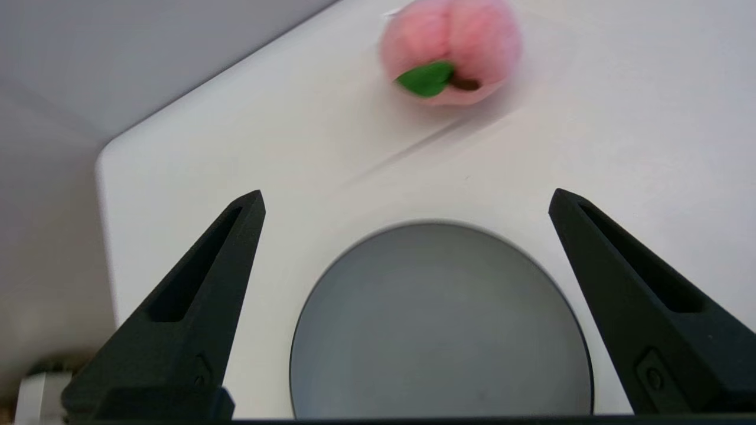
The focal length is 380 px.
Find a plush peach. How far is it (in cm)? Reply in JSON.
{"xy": [450, 42], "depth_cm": 29.0}
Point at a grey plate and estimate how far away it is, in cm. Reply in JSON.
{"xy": [437, 335], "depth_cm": 30.1}
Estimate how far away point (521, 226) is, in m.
0.316
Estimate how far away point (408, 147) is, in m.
0.368
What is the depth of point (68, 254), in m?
0.638
